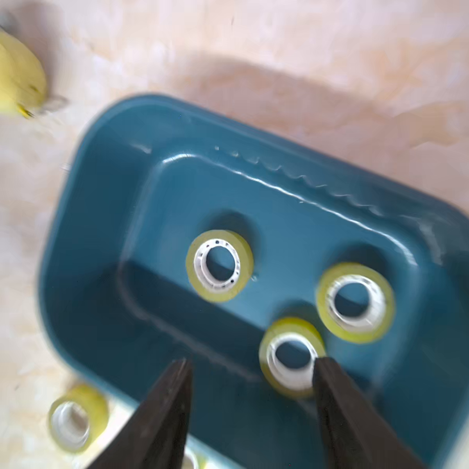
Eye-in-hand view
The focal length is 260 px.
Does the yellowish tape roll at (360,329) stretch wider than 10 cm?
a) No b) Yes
a)
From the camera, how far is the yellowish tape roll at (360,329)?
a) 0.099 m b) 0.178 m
b)
